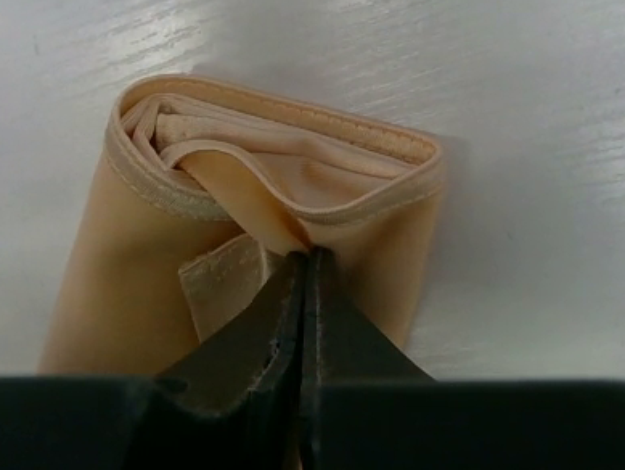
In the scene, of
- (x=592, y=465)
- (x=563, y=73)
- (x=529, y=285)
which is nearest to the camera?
(x=592, y=465)

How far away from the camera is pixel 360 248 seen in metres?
0.14

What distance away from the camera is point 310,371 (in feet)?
0.27

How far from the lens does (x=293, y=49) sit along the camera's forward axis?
13.8cm

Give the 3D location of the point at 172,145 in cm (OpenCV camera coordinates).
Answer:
(-3.1, -2.0, 14.1)

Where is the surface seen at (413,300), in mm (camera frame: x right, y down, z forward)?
(24, 15, 152)

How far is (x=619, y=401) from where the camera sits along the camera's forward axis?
0.03m

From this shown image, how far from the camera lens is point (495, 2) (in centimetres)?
12.1

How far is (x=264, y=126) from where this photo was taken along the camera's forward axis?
139 millimetres

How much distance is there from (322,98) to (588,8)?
2.27 inches

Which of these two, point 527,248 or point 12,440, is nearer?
point 12,440

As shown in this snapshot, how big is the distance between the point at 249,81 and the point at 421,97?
0.130 feet

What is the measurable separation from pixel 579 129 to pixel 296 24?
0.208 feet

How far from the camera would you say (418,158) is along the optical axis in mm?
136

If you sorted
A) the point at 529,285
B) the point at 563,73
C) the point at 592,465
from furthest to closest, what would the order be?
1. the point at 529,285
2. the point at 563,73
3. the point at 592,465

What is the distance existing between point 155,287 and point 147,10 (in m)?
0.07

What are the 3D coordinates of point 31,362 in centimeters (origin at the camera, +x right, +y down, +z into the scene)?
(-8.8, 4.0, 20.5)

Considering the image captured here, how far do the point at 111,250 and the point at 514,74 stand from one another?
0.10 meters

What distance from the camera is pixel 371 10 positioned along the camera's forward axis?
0.13 metres

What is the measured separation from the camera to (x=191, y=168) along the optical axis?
138 millimetres

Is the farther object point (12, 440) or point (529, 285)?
point (529, 285)

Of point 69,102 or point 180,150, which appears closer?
point 180,150

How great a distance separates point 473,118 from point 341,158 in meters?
0.03
